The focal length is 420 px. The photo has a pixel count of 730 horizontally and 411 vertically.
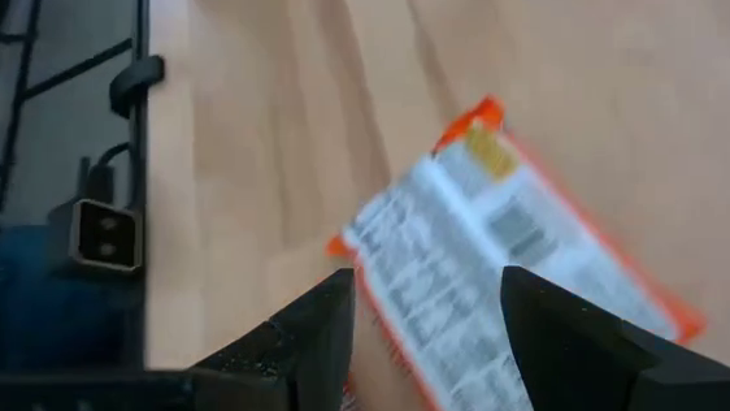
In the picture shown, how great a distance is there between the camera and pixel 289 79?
0.307 meters

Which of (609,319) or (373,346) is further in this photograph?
(373,346)

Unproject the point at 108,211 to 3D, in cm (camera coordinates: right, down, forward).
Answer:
(-17.1, 0.4, 28.6)

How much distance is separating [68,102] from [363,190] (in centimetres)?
222.1

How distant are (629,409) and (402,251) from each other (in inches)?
5.49

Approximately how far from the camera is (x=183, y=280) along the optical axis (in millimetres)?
279

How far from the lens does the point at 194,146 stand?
1.049 feet

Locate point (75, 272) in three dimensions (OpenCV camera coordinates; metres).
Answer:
(-0.175, 0.041, 0.260)

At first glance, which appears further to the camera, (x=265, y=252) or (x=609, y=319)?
(x=265, y=252)

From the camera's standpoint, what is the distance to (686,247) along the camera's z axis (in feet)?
0.585

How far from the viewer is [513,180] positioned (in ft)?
0.607

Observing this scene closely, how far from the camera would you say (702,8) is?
0.699ft

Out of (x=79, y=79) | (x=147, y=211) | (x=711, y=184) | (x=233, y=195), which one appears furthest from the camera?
(x=79, y=79)

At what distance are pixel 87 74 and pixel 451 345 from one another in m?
2.325

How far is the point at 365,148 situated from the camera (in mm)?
261

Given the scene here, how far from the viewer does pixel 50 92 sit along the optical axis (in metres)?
2.047

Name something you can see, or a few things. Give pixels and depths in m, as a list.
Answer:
- orange packet [515,254]: 0.174 m

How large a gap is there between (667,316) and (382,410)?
5.18 inches
